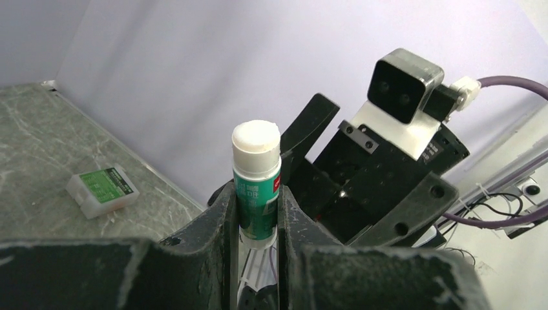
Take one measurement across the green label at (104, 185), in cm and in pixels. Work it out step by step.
True span ≈ 7.2 cm
Endpoints: (93, 194), (119, 174)
Span in the image = √((119 − 93)² + (194 − 174)²) = 33 px
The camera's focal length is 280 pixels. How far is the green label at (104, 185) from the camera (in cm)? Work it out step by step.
Distance from the camera = focal length × true span / span in the image = 280 × 7.2 / 33 = 61.1 cm
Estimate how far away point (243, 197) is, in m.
0.118
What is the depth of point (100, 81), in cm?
74.1
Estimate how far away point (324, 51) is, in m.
0.644
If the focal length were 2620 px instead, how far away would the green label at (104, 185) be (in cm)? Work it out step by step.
Distance from the camera = focal length × true span / span in the image = 2620 × 7.2 / 33 = 571.6 cm
